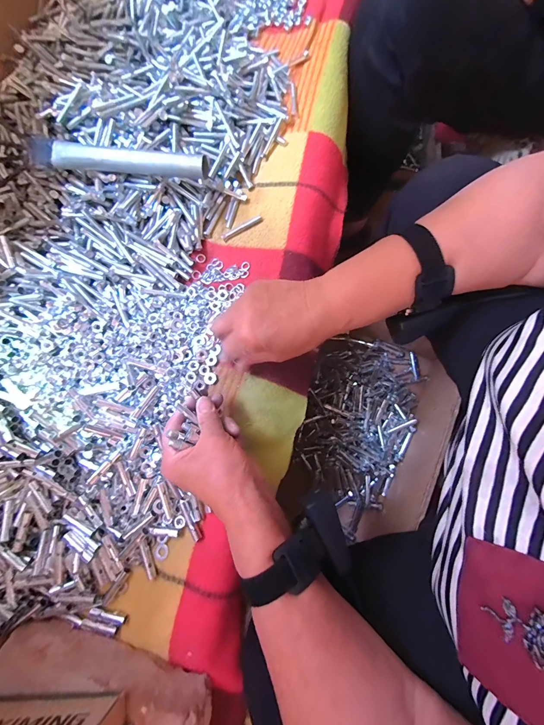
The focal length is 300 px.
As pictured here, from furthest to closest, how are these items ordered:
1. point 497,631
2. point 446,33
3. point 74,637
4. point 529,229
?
point 446,33, point 74,637, point 529,229, point 497,631

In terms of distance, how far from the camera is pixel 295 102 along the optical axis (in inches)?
16.66

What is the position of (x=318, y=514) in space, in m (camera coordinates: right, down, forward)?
(0.044, 0.143, 0.281)

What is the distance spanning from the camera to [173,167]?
340mm

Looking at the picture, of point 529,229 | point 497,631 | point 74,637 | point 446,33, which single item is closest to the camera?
point 497,631

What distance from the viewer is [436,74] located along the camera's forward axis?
0.420m

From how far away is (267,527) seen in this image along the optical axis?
248 mm

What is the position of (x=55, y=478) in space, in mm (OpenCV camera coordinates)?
(-268, 144, 369)

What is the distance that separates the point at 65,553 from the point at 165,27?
72.8 centimetres

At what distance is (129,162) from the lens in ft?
1.131

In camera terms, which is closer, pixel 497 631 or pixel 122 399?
pixel 497 631

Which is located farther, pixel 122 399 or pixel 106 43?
pixel 106 43

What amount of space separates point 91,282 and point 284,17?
1.694ft

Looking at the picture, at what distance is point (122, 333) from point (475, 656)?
43.3 cm

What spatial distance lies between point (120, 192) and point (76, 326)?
0.575ft

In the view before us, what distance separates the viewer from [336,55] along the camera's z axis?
0.426m

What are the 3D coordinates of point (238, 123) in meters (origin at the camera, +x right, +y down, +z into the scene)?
(-0.048, -0.337, 0.419)

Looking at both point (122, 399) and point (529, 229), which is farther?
point (122, 399)

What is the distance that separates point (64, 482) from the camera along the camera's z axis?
370 millimetres

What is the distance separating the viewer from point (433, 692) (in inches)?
9.52

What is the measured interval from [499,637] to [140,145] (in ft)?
1.886

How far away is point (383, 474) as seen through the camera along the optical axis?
20.79 inches

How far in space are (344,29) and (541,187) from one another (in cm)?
40.0
